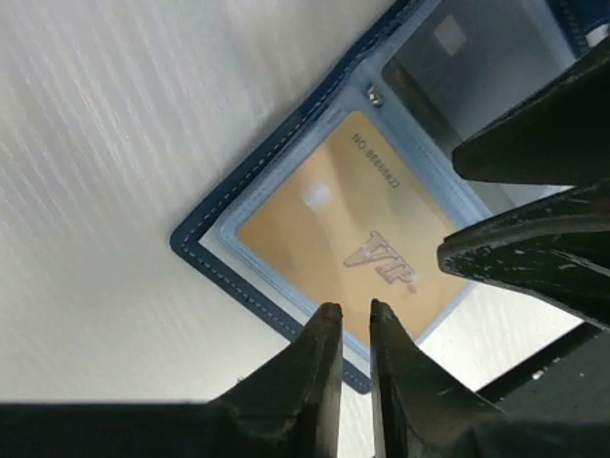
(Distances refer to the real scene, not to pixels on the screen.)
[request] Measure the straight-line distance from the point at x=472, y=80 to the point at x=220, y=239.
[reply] Approximately 10.0 cm.
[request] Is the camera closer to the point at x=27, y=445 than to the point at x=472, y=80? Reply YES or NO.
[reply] YES.
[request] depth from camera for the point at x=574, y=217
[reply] Approximately 11.4 cm.
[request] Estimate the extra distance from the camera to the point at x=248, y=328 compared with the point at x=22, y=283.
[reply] Approximately 3.0 cm.
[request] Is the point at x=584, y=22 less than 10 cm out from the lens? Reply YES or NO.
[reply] NO.
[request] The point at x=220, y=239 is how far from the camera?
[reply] Approximately 16.5 cm.
